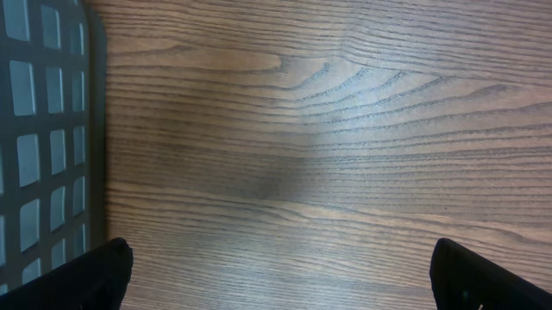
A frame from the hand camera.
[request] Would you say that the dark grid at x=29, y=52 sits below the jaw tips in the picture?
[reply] No.
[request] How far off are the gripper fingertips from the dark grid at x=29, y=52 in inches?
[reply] 6 inches.
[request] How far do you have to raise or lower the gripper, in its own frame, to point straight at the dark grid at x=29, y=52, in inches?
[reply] Up by 2 inches.
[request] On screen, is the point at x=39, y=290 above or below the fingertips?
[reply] Below.
